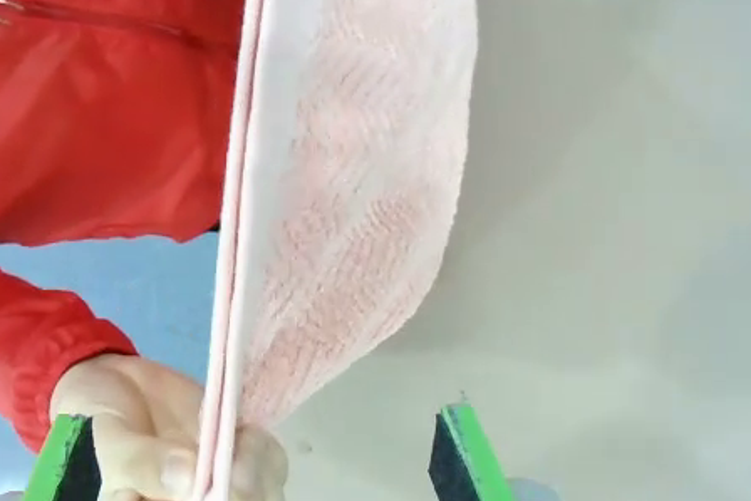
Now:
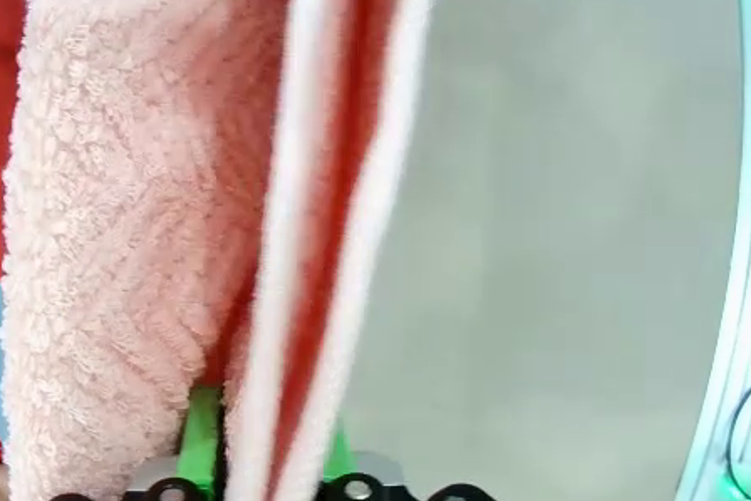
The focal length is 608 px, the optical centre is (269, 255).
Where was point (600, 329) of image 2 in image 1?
[694, 306]
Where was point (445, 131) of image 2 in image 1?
[542, 117]
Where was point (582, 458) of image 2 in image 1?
[675, 435]
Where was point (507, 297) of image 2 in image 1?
[603, 272]
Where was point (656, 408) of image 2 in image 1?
[749, 389]
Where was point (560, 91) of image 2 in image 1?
[648, 75]
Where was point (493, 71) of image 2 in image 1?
[585, 59]
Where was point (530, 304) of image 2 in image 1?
[625, 279]
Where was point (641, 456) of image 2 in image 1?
[734, 438]
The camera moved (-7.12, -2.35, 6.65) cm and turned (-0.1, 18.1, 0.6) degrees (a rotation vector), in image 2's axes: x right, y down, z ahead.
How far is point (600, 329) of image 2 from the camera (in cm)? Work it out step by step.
In image 1: (694, 306)
Lens distortion: too large to triangulate
Depth ~ 47.9 cm
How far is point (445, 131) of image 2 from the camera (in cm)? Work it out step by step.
In image 1: (542, 117)
Lens distortion: too large to triangulate
Depth ~ 49.4 cm
